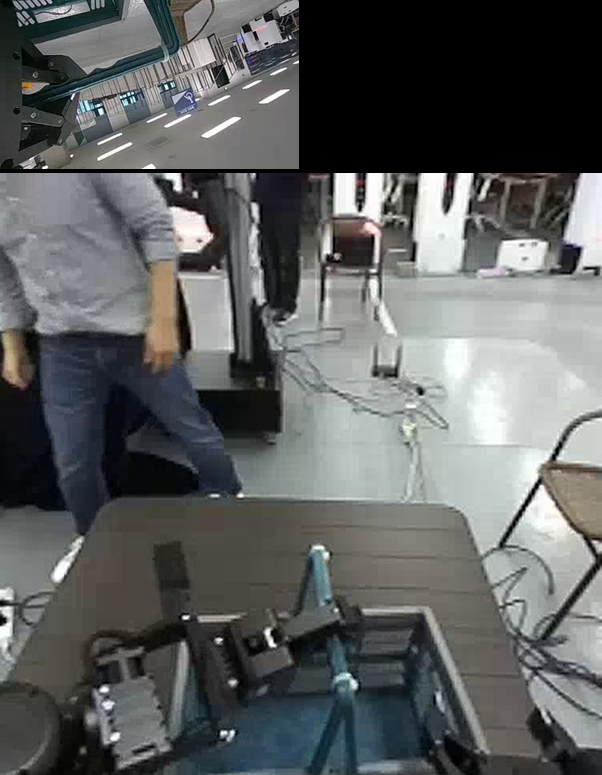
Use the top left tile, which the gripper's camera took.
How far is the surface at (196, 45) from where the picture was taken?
4.75 m
